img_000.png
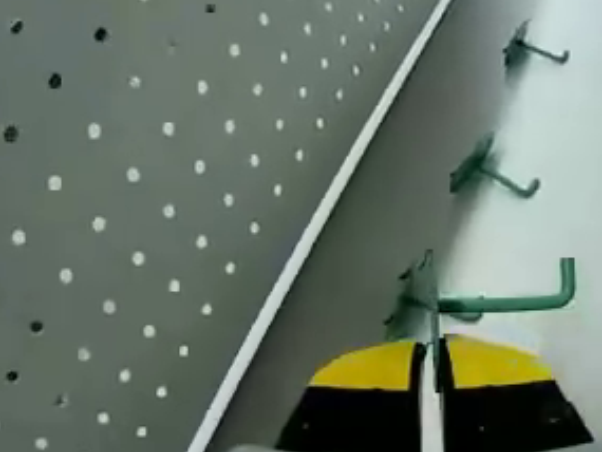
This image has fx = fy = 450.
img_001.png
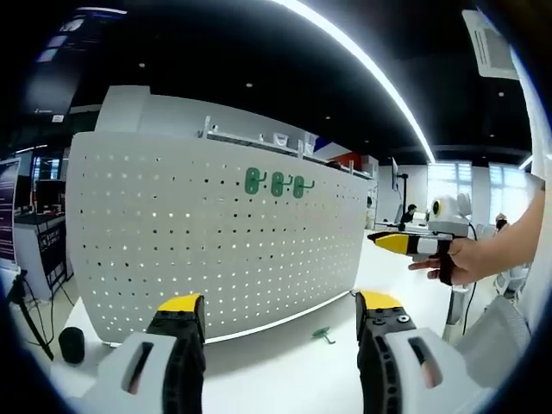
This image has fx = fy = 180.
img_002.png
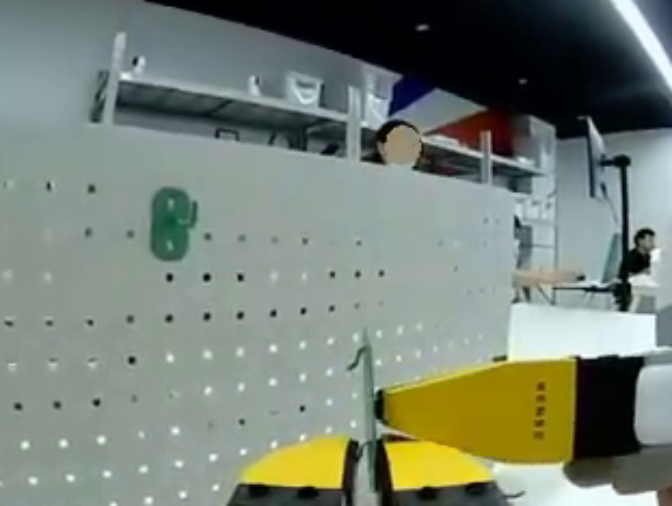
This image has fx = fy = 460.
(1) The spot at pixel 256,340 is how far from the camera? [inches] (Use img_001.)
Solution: 12.1 in
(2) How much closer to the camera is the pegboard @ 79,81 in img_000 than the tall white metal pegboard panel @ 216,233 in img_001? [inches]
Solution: 4.9 in
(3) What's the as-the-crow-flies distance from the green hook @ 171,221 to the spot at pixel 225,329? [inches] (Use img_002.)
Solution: 3.1 in
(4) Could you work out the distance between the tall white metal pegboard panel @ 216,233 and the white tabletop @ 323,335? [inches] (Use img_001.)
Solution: 12.5 in
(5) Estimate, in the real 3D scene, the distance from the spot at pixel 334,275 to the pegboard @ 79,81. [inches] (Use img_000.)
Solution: 6.9 in
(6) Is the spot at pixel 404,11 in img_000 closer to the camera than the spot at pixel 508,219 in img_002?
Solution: Yes
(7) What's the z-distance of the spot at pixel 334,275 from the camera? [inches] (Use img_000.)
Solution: 10.5 in
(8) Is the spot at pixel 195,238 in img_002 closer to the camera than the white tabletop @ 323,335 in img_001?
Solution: Yes
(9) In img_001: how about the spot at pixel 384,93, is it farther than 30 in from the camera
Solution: Yes
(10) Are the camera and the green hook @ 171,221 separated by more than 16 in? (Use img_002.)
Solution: No
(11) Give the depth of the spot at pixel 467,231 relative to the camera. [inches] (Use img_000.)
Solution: 9.5 in
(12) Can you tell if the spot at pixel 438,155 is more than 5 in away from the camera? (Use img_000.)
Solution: Yes
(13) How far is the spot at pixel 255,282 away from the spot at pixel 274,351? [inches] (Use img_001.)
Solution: 5.9 in
